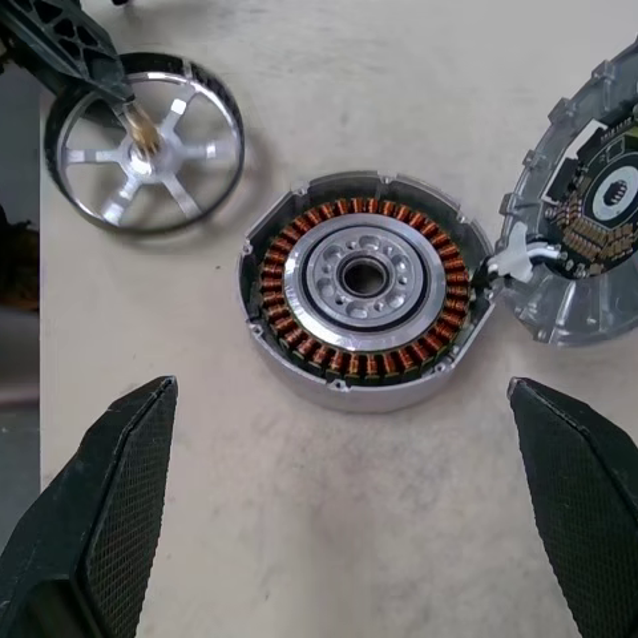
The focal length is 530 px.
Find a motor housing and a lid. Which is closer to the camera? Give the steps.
Motor housing: pixel (366, 285), depth ≈ 19.1 cm
Lid: pixel (612, 200), depth ≈ 14.5 cm
Depths: 14.5 < 19.1
Closer to the camera: lid
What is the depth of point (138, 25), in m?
0.303
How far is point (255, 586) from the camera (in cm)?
16.5
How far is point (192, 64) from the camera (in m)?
0.230
